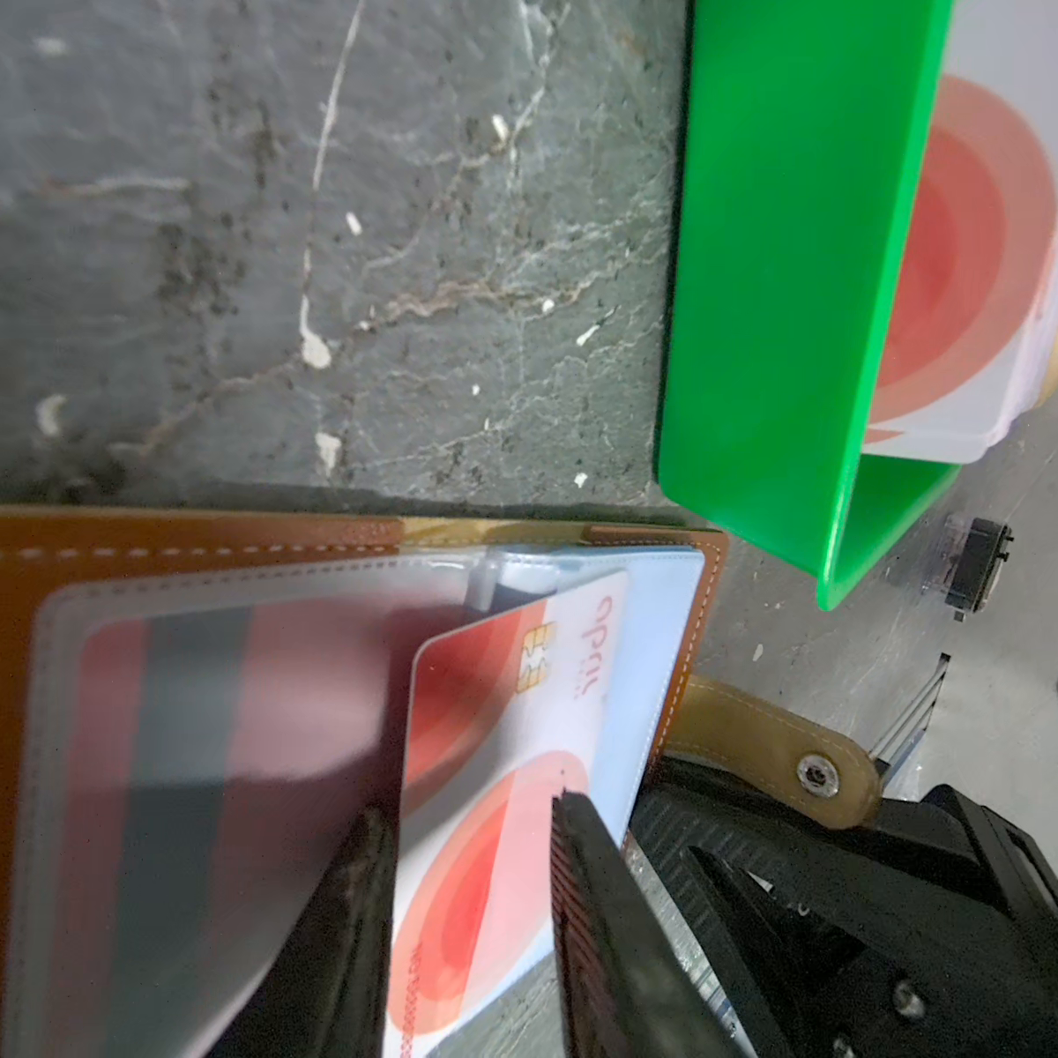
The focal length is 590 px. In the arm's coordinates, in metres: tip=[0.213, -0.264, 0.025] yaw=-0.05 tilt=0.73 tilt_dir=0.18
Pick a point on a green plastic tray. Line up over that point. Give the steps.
Green plastic tray: at (809, 78)
Spot straight below the gripper: (449, 820)
Offset right in the picture ≈ 0.057 m
Offset up in the picture ≈ 0.106 m
Picture right, in the arm's axes = (cos(yaw), sin(yaw)) = (cos(-0.05), sin(-0.05)) = (0.999, -0.050)
Picture up, in the arm's axes = (-sin(yaw), cos(yaw)) = (0.050, 0.999)
Move = offset right × picture right + offset up × picture up = 0.057 × (0.999, -0.050) + 0.106 × (0.050, 0.999) = (0.062, 0.103) m
Target = tip + move = (0.213, -0.264) + (0.062, 0.103) = (0.275, -0.161) m
Distance to move = √(0.062² + 0.103²) = 0.120 m
Lined up to begin with (within 0.02 m)? 0.120 ≥ 0.02, so no
